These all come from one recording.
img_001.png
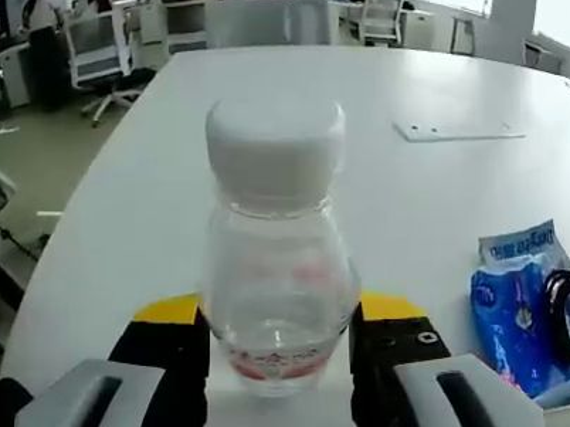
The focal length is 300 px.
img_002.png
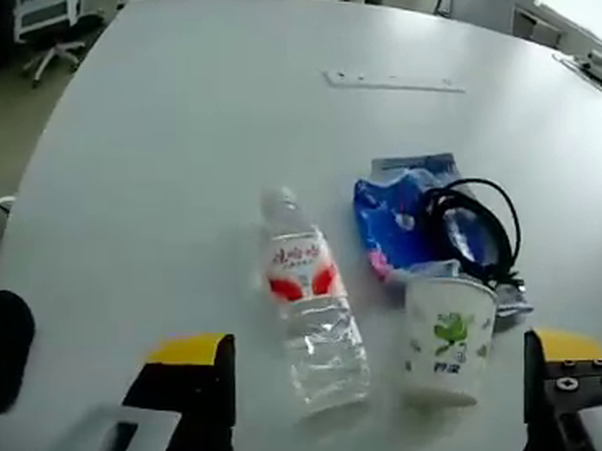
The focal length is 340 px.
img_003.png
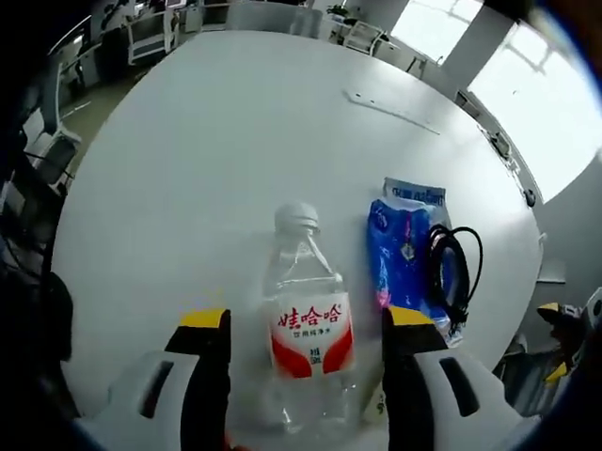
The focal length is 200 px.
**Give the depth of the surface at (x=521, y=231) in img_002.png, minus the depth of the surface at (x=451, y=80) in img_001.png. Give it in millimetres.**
-280 mm

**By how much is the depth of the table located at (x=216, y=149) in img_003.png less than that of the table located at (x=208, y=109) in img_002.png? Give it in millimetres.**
233 mm

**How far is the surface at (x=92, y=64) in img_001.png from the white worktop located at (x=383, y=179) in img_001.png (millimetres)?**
2346 mm

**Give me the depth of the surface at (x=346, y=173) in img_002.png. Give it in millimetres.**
373 mm

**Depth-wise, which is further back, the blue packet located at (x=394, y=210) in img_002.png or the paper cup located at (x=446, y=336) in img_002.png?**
the blue packet

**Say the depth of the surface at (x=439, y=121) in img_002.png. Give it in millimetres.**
479 mm

